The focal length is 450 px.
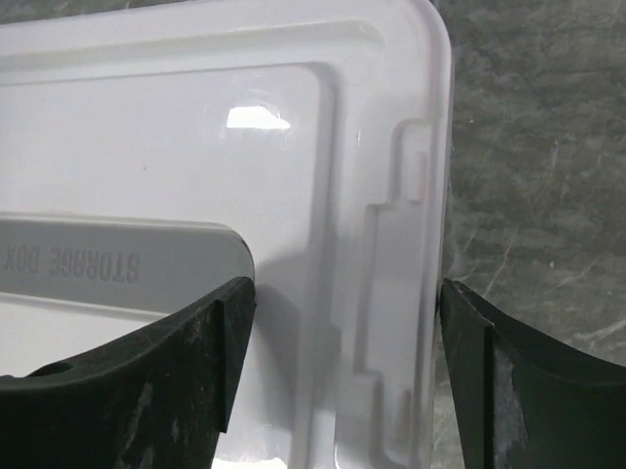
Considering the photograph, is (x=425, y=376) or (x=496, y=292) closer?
(x=425, y=376)

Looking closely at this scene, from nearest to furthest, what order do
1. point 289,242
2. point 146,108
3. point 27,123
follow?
point 289,242, point 146,108, point 27,123

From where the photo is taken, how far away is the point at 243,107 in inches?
6.24

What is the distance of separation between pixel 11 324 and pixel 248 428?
0.114 m

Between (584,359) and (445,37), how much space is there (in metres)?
0.105

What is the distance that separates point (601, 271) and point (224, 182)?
217 mm

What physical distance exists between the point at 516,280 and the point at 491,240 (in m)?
0.029

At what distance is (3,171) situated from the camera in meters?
0.204

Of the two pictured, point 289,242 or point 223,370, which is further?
point 289,242

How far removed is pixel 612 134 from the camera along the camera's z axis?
0.244 metres

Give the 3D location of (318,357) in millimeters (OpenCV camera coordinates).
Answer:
(2, 39, 141)

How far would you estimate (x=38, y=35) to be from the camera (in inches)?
8.09

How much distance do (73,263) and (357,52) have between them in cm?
13.3

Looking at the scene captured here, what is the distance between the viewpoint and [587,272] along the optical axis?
24.4 centimetres

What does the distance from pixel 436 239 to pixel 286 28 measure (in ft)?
0.288

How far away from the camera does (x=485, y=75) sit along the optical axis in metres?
0.277

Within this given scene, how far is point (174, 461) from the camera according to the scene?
0.094 meters

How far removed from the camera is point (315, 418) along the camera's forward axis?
140 millimetres

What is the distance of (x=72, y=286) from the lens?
0.182m

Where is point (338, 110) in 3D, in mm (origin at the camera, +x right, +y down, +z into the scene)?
(8, -40, 144)

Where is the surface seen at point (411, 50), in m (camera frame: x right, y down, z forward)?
(0.031, -0.057, 0.135)

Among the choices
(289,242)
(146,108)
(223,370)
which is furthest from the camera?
(146,108)

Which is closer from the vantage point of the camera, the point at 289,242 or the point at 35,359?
the point at 289,242
